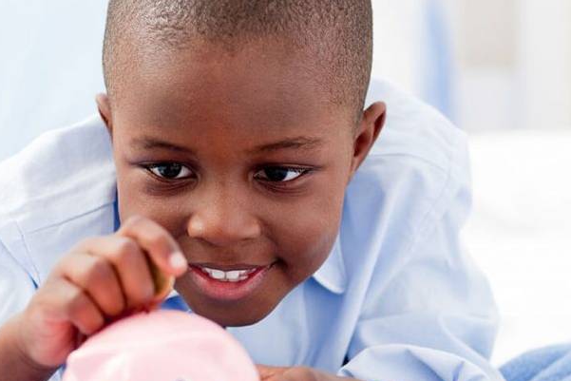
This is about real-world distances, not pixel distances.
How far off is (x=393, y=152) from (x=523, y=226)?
0.87 meters

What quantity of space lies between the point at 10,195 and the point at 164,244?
427 millimetres

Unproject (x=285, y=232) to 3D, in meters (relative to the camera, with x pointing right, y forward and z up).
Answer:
(0.00, 1.05, -0.04)

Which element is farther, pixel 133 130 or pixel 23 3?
pixel 23 3

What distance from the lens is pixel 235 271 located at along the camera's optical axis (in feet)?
3.42

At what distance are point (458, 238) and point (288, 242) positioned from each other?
13.3 inches

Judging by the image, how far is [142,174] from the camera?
1.03 metres

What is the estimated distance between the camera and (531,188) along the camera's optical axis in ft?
6.95

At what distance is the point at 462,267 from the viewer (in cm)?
132

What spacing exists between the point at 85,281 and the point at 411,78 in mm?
1672

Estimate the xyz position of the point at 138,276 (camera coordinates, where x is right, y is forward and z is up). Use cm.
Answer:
(-10, 83, -6)

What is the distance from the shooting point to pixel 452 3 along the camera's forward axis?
3039 mm

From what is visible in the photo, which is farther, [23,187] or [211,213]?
[23,187]

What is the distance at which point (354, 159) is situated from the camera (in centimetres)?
121

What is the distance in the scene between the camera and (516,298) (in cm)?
170

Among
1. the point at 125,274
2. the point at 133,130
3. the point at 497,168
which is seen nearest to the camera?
the point at 125,274

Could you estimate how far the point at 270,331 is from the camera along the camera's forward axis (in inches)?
49.5

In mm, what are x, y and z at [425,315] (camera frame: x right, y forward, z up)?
(141, 1245, -127)

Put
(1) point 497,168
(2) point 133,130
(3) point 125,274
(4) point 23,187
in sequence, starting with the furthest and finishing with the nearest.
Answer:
(1) point 497,168
(4) point 23,187
(2) point 133,130
(3) point 125,274

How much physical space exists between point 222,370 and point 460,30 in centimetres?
258

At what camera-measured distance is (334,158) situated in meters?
1.08

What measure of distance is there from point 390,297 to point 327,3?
360 millimetres
